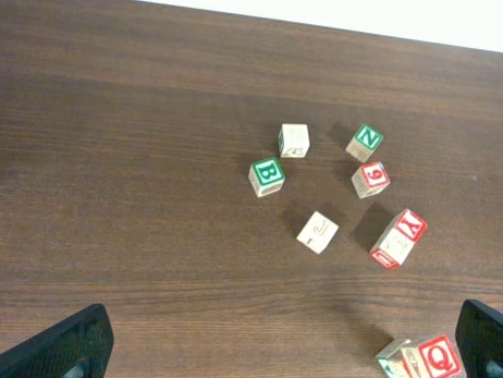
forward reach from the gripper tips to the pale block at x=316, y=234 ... 25.1cm
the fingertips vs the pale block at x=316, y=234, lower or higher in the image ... lower
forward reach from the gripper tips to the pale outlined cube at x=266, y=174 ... 29.5cm
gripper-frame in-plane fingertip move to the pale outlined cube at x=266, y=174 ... left 2.5cm / down 8.0cm
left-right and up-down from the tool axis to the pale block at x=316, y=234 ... right 3.0cm / down 13.1cm
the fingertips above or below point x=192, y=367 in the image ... above
